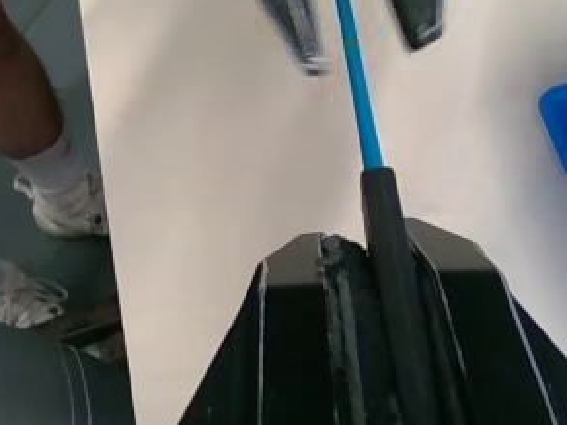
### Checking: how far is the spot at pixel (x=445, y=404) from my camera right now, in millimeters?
65 mm

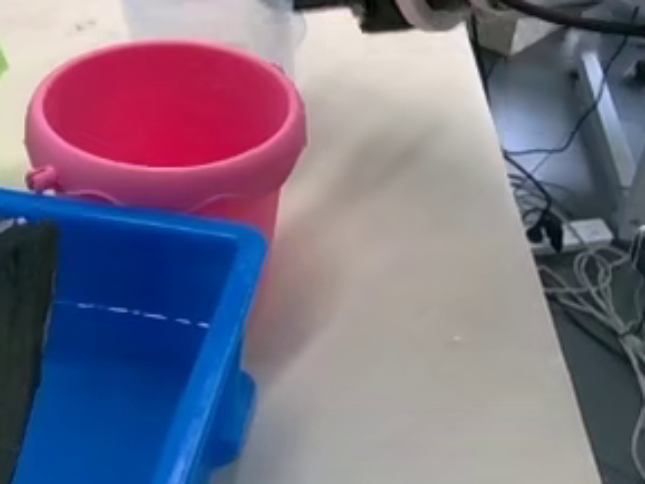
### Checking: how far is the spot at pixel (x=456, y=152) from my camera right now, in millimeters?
512 mm

